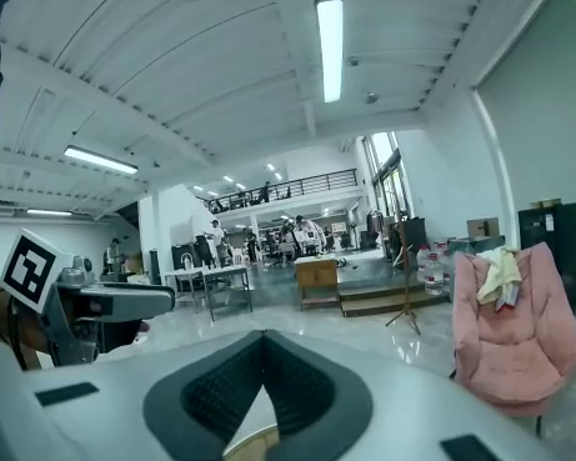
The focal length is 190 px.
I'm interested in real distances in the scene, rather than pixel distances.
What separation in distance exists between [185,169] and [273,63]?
268.6cm

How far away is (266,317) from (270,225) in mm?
2843

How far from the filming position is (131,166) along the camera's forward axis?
2314 mm

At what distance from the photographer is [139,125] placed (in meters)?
1.832

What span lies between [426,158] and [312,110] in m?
2.308

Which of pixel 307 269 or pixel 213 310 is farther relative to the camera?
pixel 213 310

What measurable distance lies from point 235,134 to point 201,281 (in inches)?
118.64

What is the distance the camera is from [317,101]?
2375 mm

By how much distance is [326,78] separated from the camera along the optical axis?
156.0 centimetres

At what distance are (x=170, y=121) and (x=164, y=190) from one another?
6.803ft

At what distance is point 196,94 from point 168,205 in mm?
2893

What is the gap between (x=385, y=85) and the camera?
2.118m

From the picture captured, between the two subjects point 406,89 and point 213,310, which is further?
point 213,310

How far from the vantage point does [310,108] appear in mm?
2220

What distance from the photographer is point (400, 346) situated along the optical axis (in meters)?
1.494

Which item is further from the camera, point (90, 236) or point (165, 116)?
point (90, 236)

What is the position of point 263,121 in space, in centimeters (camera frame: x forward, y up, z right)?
(266.3, 167.8, -35.2)

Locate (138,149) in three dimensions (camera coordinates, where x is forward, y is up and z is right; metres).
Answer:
(2.405, 1.379, -2.429)

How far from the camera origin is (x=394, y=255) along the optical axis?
11.591ft

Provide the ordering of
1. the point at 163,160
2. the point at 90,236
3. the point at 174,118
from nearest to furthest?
the point at 174,118, the point at 163,160, the point at 90,236

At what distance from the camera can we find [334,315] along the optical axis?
2.458 meters

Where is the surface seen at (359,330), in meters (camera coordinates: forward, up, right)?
(1.951, -1.117, 0.826)

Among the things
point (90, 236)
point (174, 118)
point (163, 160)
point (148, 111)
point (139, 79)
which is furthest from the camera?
point (90, 236)
